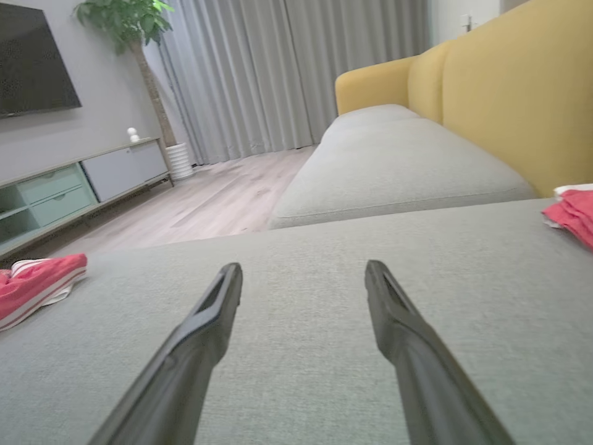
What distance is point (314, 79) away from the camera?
3.505 meters

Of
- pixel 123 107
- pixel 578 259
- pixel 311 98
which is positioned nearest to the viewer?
pixel 578 259

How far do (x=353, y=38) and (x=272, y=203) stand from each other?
236.8 cm

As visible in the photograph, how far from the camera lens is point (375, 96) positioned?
8.620ft

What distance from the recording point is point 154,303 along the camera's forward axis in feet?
1.127

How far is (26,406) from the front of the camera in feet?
0.802

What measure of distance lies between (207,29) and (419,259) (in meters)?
4.069

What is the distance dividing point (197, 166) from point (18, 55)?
7.026ft

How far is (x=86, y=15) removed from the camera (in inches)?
107.85

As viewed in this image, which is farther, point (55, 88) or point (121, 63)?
point (121, 63)

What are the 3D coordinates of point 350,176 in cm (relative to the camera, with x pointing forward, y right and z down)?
(73.4, 12.9, -10.9)

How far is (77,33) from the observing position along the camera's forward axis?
2.688 m

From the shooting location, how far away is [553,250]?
0.937 ft

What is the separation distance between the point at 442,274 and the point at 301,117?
3621 millimetres

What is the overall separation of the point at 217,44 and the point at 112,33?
1088mm

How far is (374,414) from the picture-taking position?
0.583 feet

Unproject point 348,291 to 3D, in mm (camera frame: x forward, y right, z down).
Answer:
(284, 50, 66)

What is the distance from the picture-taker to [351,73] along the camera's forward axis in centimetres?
271.4

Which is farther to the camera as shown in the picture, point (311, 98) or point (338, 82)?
point (311, 98)

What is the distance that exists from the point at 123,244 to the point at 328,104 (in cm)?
268.7

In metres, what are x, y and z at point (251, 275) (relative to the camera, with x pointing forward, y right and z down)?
(0.349, -0.052, 0.062)

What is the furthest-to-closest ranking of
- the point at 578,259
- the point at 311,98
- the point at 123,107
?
the point at 311,98
the point at 123,107
the point at 578,259
